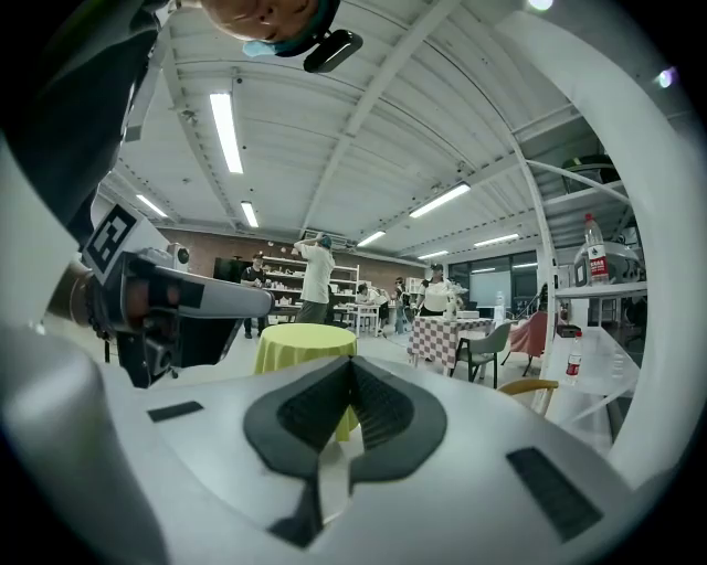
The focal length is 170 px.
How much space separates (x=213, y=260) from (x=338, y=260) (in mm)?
3930

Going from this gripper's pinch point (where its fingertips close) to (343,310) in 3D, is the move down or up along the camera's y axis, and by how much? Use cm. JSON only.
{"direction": "down", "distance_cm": 94.0}

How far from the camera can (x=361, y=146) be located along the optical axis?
190.3 cm

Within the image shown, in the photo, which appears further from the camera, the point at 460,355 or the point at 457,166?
the point at 457,166

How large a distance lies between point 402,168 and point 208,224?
555.9 centimetres

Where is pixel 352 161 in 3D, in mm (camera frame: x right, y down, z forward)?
(8, -1737, 2220)

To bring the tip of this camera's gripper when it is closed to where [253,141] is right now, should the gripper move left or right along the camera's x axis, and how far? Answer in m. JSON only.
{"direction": "left", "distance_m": 1.360}

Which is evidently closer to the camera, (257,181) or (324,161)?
(324,161)

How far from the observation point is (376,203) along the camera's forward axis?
3.334 m

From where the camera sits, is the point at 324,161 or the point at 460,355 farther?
the point at 324,161

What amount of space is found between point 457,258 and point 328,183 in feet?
15.773

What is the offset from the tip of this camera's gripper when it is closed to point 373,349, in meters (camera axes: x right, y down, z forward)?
(0.418, 1.336, 2.912)

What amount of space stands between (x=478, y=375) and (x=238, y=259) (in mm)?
5895

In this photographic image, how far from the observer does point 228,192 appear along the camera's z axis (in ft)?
9.316

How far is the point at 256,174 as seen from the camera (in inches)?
95.74

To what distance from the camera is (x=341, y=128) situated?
64.13 inches

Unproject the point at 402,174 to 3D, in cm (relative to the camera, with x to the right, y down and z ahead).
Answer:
(81.1, -164.7, 238.7)

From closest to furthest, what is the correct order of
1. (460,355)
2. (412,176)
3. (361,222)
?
(460,355), (412,176), (361,222)

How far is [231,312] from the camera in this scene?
0.127 m

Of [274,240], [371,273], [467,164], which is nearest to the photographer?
[467,164]

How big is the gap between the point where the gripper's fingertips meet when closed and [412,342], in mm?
2148

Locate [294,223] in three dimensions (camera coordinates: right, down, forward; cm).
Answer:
(-164.1, -151.1, 445.6)

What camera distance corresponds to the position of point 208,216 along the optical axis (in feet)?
12.291

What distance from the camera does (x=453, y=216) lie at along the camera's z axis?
344.3 cm

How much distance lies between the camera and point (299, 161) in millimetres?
2205

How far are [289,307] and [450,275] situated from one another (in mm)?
5630

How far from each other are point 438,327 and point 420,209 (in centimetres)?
207.1
